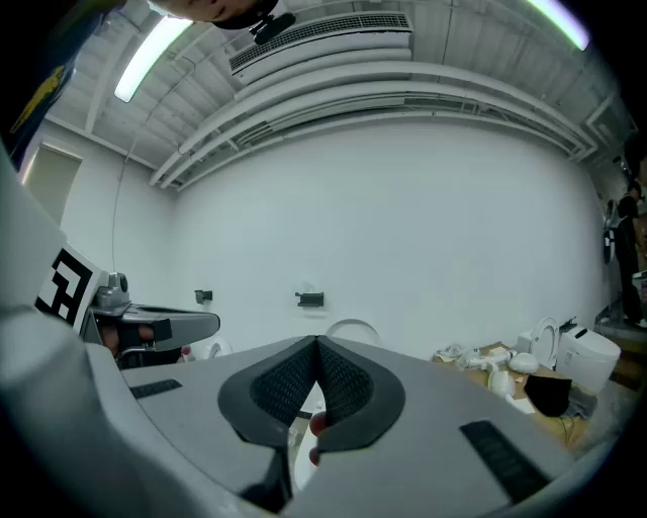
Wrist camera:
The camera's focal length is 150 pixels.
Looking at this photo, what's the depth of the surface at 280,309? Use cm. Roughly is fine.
~104 centimetres
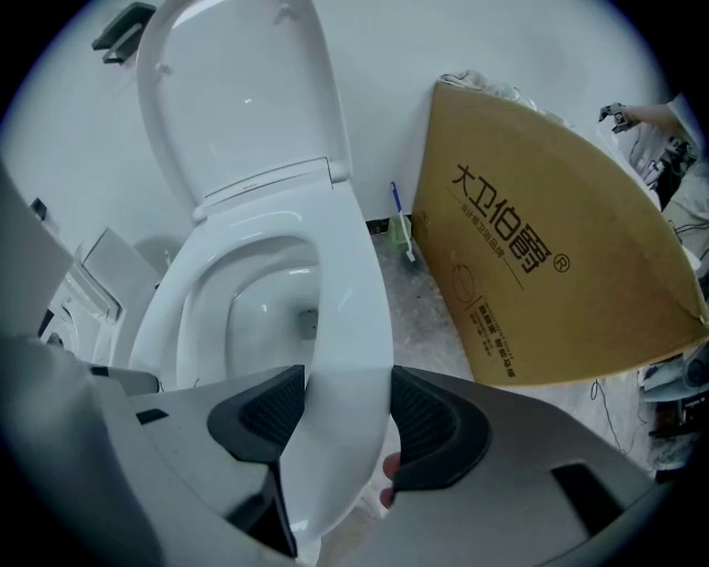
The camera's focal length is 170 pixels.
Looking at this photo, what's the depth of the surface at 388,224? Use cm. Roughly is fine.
~76 centimetres
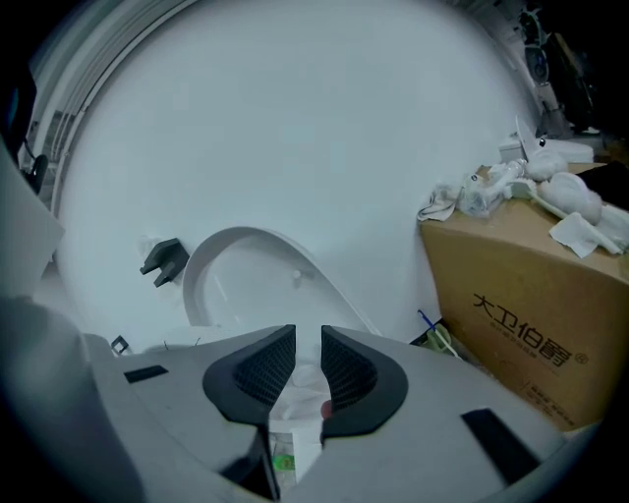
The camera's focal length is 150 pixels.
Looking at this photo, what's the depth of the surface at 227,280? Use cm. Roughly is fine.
~29 centimetres
